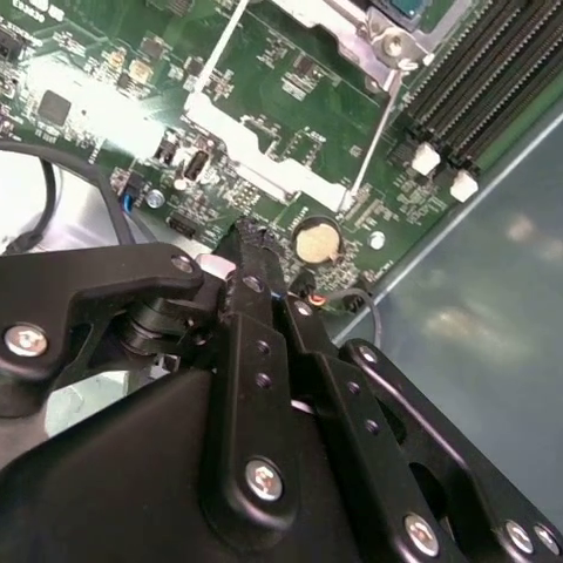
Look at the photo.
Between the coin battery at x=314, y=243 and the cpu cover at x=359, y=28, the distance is 0.085 m.
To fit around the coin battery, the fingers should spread 0.022 m.
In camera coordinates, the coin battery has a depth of 0.206 m.
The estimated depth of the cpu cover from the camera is 0.158 m.
